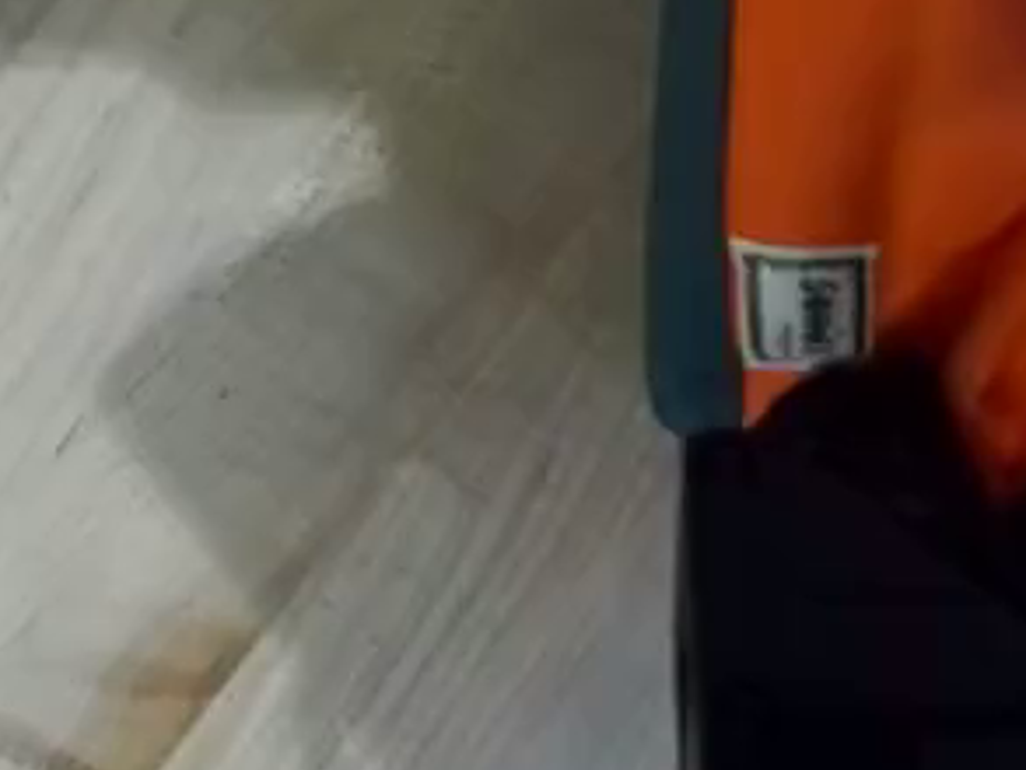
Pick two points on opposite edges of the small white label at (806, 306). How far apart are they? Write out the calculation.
Real size ≈ 1.8 cm
Edge pixels: (742, 305), (871, 309)
Size in pixels = √((871 - 742)² + (309 - 305)²) = 129 px
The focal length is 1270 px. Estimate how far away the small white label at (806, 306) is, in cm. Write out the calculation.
Depth = focal length · real size / size in pixels = 1270 · 1.8 / 129 = 17.7 cm
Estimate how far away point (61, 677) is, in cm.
22.0
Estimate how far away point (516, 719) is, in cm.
24.4
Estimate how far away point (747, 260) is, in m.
0.173
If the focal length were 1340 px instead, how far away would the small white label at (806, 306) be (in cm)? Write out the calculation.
Depth = focal length · real size / size in pixels = 1340 · 1.8 / 129 = 18.7 cm
